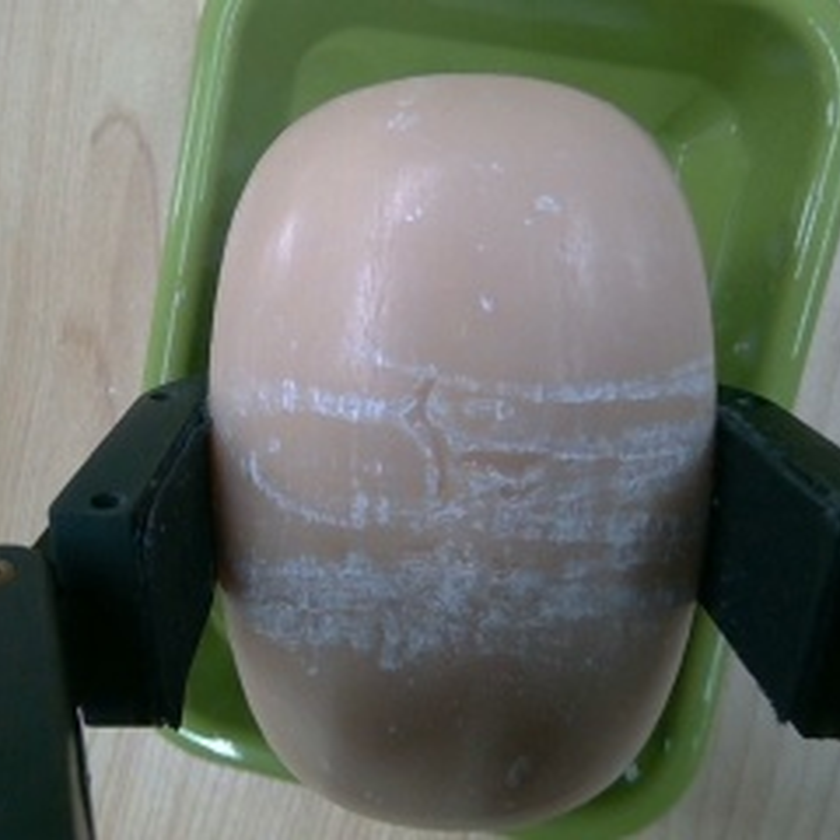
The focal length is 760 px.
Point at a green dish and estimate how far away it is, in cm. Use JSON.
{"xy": [740, 75], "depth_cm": 11.0}
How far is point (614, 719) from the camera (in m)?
0.078
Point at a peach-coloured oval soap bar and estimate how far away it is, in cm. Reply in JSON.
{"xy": [467, 379], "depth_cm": 6.6}
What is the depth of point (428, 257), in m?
0.065
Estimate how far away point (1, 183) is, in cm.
14.7
